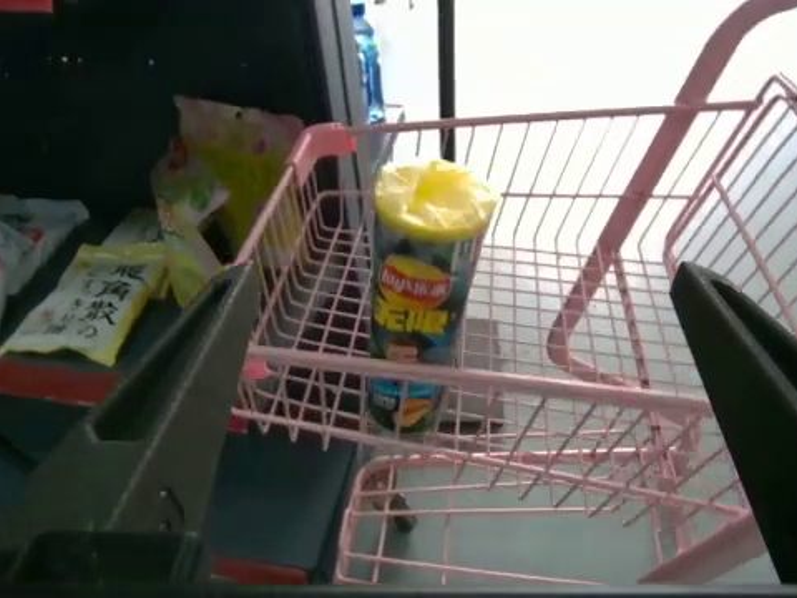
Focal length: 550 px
object width the yellow lid at column 435, row 201: 63mm
measured depth of the yellow lid at column 435, row 201: 281mm
